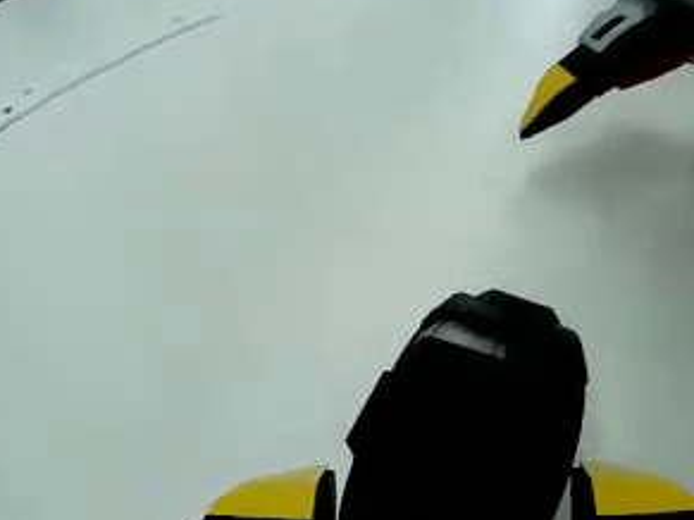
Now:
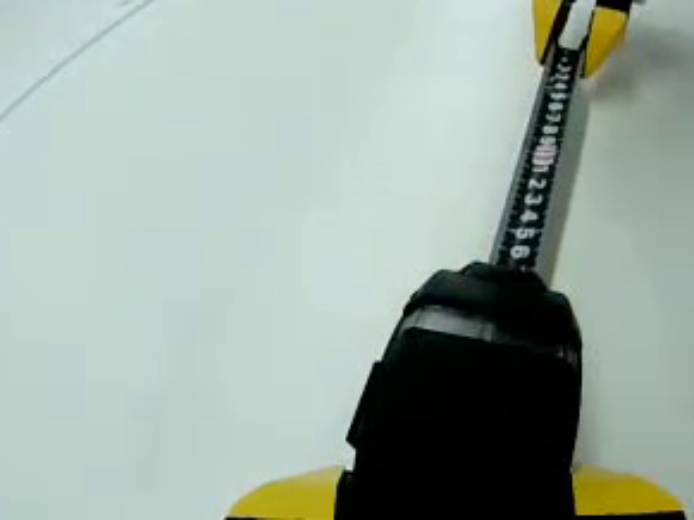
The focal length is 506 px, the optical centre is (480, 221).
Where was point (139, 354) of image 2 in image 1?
[143, 343]
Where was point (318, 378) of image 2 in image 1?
[315, 395]
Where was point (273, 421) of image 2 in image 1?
[264, 428]
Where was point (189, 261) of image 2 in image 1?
[207, 267]
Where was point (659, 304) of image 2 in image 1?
[655, 372]
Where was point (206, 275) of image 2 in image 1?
[221, 283]
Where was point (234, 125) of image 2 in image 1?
[269, 152]
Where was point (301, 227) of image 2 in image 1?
[320, 255]
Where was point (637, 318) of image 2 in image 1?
[633, 383]
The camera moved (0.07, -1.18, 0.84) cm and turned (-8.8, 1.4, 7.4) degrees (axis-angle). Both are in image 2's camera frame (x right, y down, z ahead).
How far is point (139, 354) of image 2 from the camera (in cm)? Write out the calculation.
In image 1: (143, 343)
Lens distortion: too large to triangulate
Depth ~ 16.6 cm
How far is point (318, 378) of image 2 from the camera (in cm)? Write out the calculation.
In image 1: (315, 395)
Lens distortion: too large to triangulate
Depth ~ 17.2 cm
